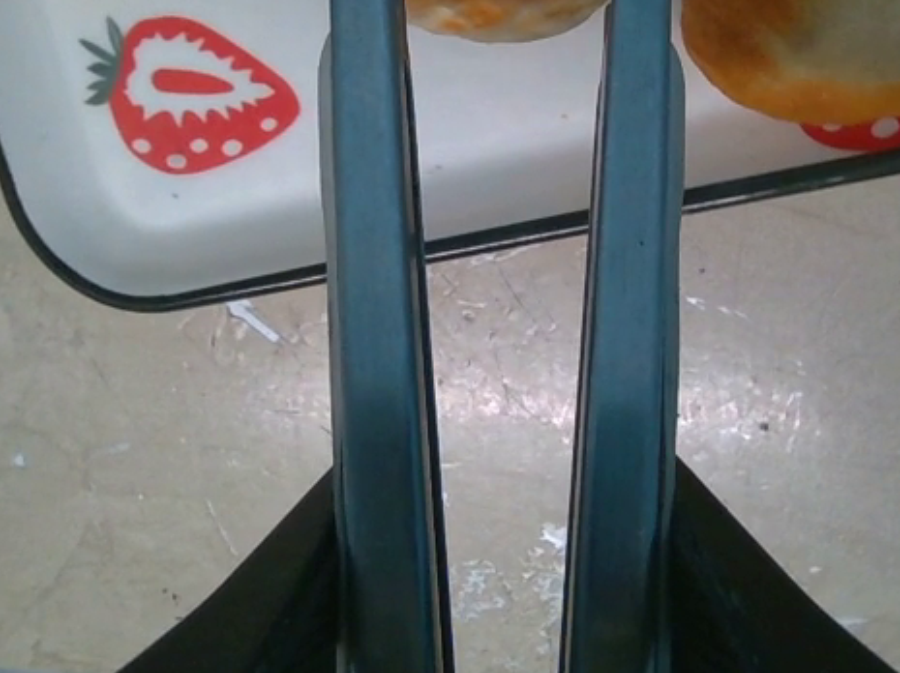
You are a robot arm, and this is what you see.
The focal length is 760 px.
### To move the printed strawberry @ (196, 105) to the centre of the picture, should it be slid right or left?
right

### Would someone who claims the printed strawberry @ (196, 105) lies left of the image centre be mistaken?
no

